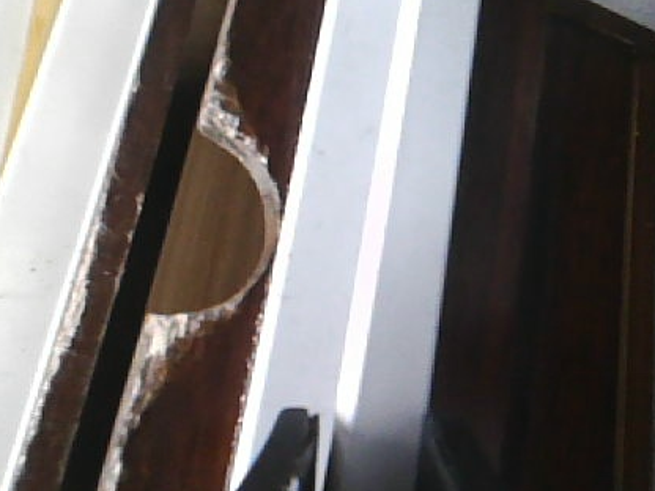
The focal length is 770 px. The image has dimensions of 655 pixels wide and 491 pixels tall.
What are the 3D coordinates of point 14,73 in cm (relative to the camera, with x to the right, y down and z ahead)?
(-9.7, -5.3, 24.9)

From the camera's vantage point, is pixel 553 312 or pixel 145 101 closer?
pixel 145 101

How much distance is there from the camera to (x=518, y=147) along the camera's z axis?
0.168 meters

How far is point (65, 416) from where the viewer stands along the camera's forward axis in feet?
0.732

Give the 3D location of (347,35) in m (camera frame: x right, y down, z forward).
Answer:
(0.004, -0.042, 0.155)

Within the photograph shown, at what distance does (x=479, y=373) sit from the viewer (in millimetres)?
155

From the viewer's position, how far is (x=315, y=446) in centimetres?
10.3

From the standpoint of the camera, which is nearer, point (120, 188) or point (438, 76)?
point (438, 76)

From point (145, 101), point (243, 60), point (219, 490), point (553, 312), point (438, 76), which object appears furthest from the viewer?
point (553, 312)

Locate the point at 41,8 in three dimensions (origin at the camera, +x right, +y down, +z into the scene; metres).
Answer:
(-0.092, -0.077, 0.261)

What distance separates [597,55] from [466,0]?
0.210 m

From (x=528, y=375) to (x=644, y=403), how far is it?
4.9 centimetres

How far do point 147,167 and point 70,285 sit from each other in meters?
0.043

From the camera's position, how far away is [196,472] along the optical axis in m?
0.139

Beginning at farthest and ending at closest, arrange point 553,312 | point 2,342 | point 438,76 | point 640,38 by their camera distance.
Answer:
point 640,38
point 553,312
point 2,342
point 438,76

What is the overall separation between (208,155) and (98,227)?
3.39 inches

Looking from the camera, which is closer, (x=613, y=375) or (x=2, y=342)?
(x=2, y=342)

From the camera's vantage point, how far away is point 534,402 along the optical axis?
26.6cm

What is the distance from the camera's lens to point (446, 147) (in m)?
0.111

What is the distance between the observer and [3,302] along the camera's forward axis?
231 mm

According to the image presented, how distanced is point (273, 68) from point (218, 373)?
0.064 meters

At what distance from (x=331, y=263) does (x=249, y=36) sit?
0.054m

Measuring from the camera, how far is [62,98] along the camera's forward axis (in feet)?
0.815
